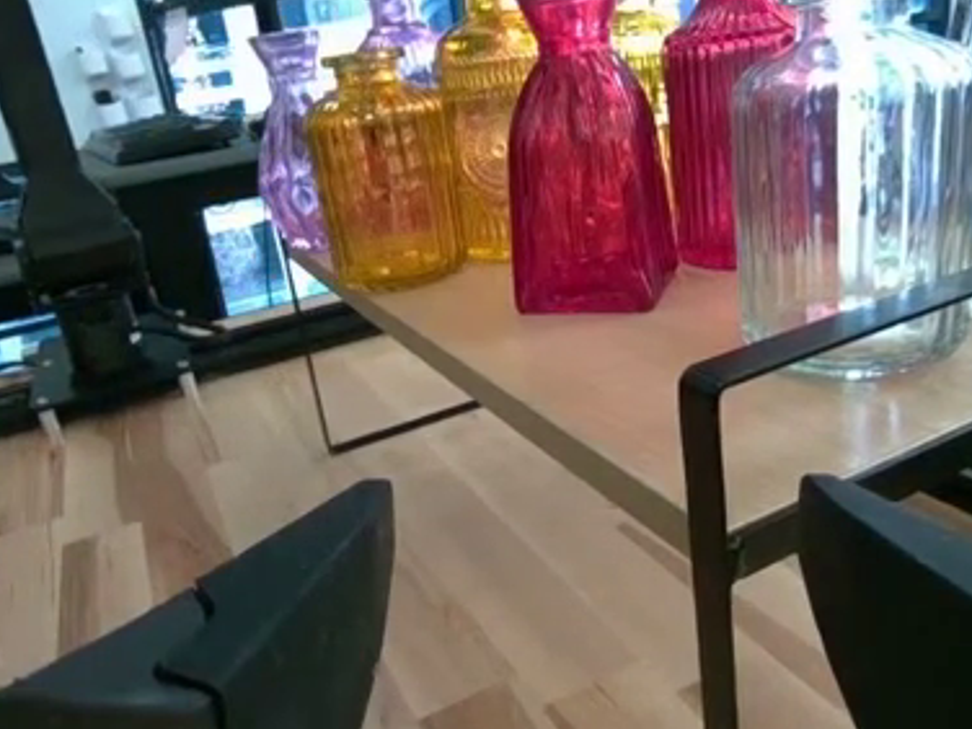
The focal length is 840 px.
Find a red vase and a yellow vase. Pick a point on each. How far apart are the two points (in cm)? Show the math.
Red vase: at (593, 262), depth ≈ 29.5 cm
Yellow vase: at (381, 148), depth ≈ 34.5 cm
Gap across the image ≈ 9.8 cm
Depth gap = 34.5 − 29.5 = 5.0 cm
Straight-line distance = √(gap across the image² + depth gap²) = √(9.8² + 5.0²) = 11.0 cm
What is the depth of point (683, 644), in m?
0.349
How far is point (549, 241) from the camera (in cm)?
29.7
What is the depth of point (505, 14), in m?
0.354
